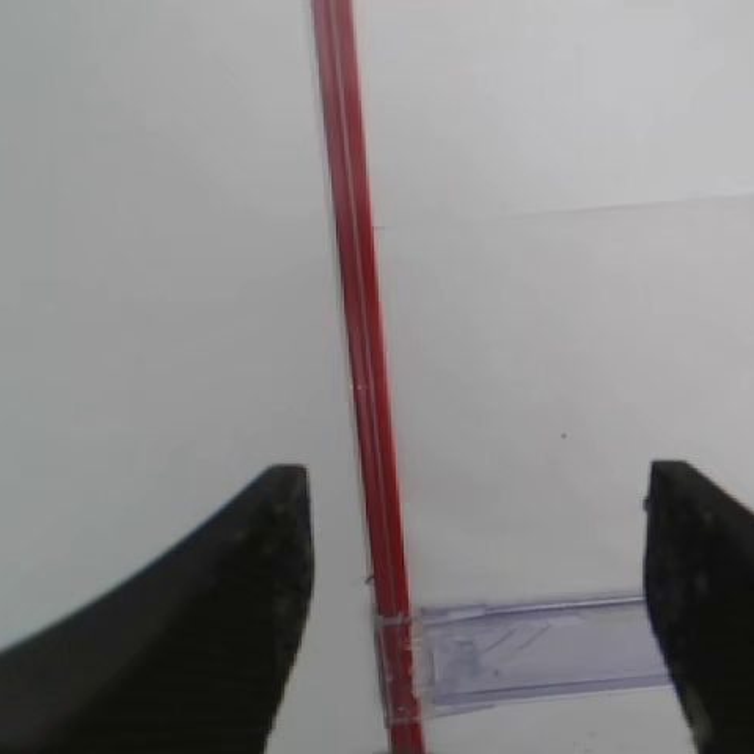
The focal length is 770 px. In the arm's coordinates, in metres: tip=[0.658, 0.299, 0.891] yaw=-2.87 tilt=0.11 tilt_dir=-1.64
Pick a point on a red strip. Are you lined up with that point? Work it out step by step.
Red strip: pixel (376, 475)
Going straight down, the gripper lands at: (459, 334)
Offset right in the image ≈ -0.027 m
Offset up in the image ≈ -0.044 m
Image right, in the arm's axes = (cos(yaw), sin(yaw)) = (cos(-2.87), sin(-2.87)) = (-0.963, -0.268)
Image up, in the arm's axes = (-sin(yaw), cos(yaw)) = (0.268, -0.963)
Move = offset right × image right + offset up × image up = -0.027 × (-0.963, -0.268) + (-0.044) × (0.268, -0.963) = (0.014, 0.050) m
Target = tip + move = (0.658, 0.299) + (0.014, 0.050) = (0.672, 0.349) m
Distance to move = √(0.014² + 0.050²) = 0.052 m
Lined up (within 0.02 m)? 0.052 ≥ 0.02, so no
